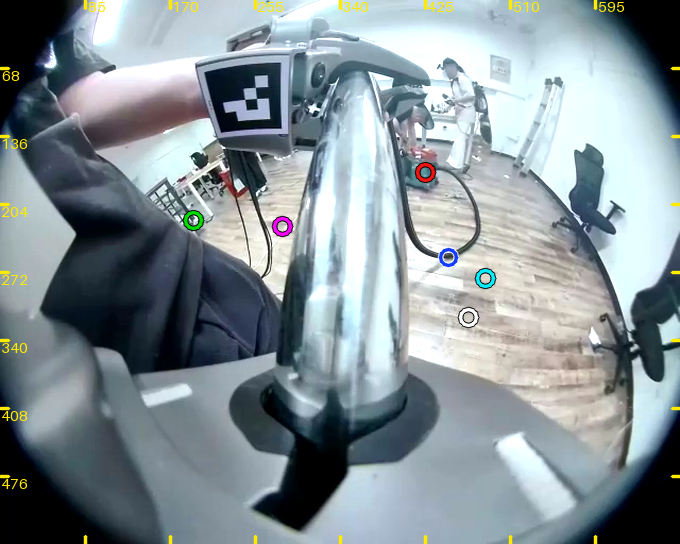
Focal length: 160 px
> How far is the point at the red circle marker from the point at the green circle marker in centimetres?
Approximately 339.4 centimeters
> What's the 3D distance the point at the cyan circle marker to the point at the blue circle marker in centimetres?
Approximately 28.4 centimeters
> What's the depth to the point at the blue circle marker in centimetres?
Approximately 100.1 centimeters
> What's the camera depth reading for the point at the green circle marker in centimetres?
Approximately 207.9 centimeters
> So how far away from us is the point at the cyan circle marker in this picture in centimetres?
Approximately 84.8 centimeters
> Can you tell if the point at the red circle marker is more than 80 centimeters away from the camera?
Yep
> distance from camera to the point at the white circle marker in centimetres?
Approximately 73.7 centimeters
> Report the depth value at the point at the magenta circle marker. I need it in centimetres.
Approximately 159.6 centimeters
